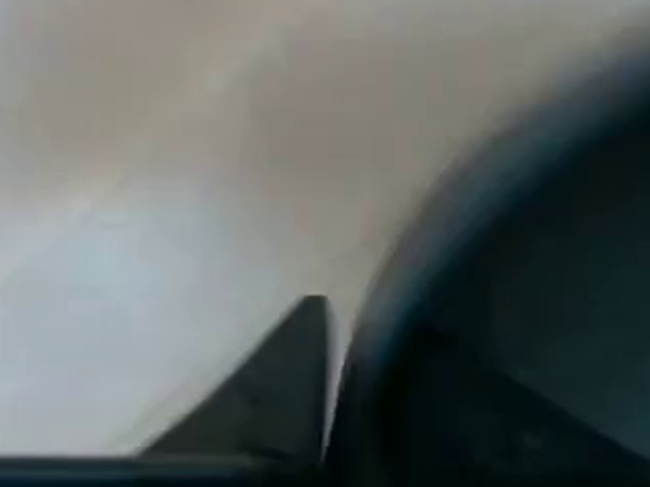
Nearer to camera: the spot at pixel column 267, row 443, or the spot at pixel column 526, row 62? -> spot at pixel column 267, row 443
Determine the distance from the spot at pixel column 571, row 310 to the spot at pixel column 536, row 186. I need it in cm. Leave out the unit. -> 2.8
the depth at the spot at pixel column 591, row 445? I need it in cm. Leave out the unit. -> 6.3
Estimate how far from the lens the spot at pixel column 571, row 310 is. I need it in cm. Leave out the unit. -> 14.6
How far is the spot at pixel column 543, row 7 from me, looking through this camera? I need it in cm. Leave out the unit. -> 14.0
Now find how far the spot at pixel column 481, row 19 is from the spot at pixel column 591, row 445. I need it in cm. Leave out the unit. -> 10.2
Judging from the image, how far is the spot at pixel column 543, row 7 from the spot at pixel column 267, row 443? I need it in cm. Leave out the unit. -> 11.6
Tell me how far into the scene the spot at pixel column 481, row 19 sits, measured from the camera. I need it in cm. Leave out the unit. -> 14.0
